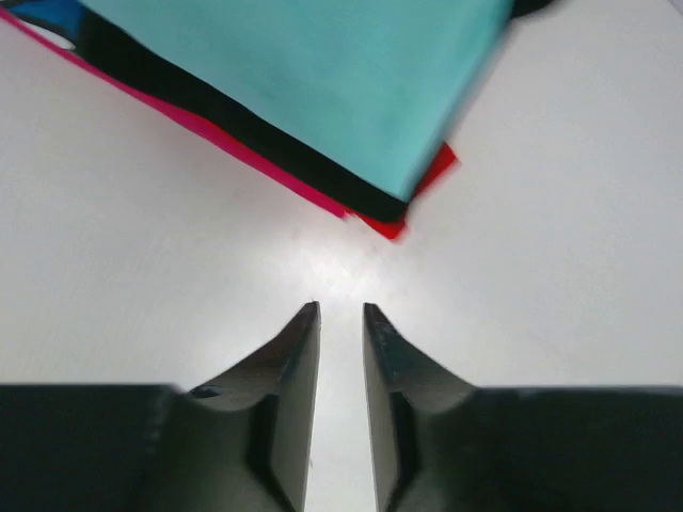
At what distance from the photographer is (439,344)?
12.54 inches

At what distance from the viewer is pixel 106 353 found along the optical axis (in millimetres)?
277

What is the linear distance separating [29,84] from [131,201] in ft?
0.255

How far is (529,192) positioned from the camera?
0.298m

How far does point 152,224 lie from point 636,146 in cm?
34.6

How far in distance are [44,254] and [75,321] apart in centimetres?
4.6

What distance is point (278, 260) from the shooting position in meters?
0.277

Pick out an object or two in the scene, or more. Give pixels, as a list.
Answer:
- smooth teal t-shirt (321, 75)
- black t-shirt (268, 140)

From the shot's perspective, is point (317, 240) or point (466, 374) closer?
point (317, 240)

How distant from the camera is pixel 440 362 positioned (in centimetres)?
32.4

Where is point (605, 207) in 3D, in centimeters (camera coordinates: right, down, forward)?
(20.5, -4.5, 31.4)

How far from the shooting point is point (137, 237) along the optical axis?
0.847 ft

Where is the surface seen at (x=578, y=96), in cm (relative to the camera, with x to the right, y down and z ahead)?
(16.7, -11.8, 28.4)

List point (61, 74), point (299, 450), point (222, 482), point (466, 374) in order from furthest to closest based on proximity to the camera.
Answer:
point (466, 374)
point (61, 74)
point (299, 450)
point (222, 482)

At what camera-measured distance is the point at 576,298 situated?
0.333 metres

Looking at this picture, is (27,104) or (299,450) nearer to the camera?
(299,450)

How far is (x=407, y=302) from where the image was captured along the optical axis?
303 millimetres

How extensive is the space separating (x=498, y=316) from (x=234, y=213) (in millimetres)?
211
